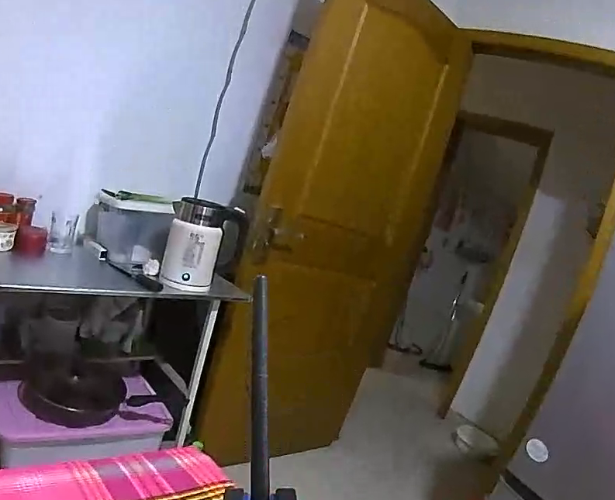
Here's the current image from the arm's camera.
the depth at the spot at pixel (492,87) (m)?
Answer:
3.0 m
Give me the direct distance from the spot at pixel (492,87) to the spot at pixel (249,285). Give it in m.
Answer:
2.5 m
Determine the additional camera distance of the spot at pixel (380,467) over the spot at pixel (272,155). Give it in m.
Answer:
0.6 m
Could you estimate how far the spot at pixel (181,76) is from the camera (m)?
Answer:
1.5 m
Quick sanity check: the spot at pixel (249,285) more than 0.8 m out from the camera?
Answer:
yes
what is distance between the spot at pixel (452,146) and the spot at pixel (380,467)
Give it in m.
Answer:
2.4 m
What depth would a depth sensor at the camera report for the spot at pixel (407,463) (m)?
Answer:
2.2 m
